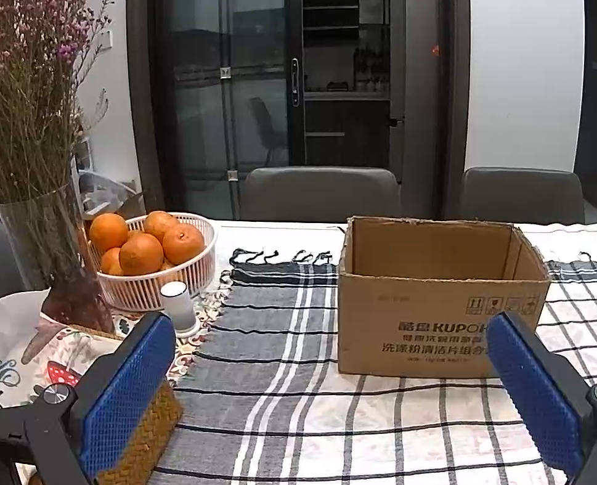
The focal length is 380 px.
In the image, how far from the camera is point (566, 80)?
4.163 feet

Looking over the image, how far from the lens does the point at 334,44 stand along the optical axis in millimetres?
3382

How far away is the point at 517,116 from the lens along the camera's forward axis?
4.571 feet

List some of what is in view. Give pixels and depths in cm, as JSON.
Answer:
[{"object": "cardboard box", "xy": [443, 296], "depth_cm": 36.4}, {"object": "woven basket", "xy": [132, 458], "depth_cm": 29.0}]

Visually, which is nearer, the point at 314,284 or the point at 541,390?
the point at 541,390

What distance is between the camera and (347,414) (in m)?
0.393

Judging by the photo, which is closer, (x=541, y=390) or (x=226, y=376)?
(x=541, y=390)

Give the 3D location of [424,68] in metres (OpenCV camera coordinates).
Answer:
(0.586, -0.814, 1.580)

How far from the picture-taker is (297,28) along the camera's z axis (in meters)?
1.465

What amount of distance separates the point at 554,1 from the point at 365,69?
8.098 feet

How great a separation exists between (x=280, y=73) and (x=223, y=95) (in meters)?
0.295

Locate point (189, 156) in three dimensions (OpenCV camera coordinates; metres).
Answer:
(-0.561, -0.425, 1.844)

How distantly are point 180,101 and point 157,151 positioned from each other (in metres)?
0.294

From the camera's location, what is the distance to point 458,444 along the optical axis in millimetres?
335

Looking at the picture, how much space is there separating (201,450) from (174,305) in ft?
0.701

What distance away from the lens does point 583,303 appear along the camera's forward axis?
1.643 ft

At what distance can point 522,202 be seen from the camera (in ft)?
2.709

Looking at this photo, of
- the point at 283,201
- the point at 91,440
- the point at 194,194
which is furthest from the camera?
the point at 194,194
